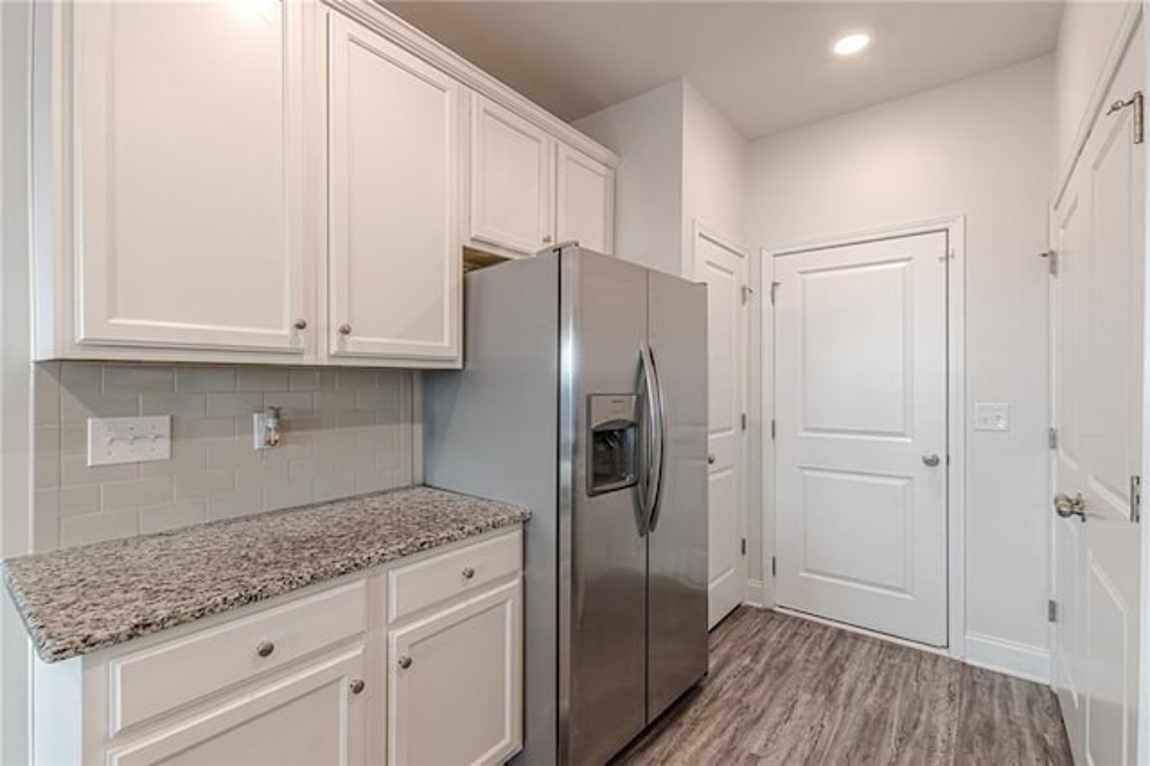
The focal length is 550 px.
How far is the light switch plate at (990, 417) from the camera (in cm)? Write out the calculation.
Opposite edges: (972, 417), (1009, 417)
Physical span ≈ 16.9 cm
Span in the image = 1009 − 972 = 37 px
Depth = focal length × physical span ÷ span in the image = 550 × 16.9 ÷ 37 = 251.2 cm
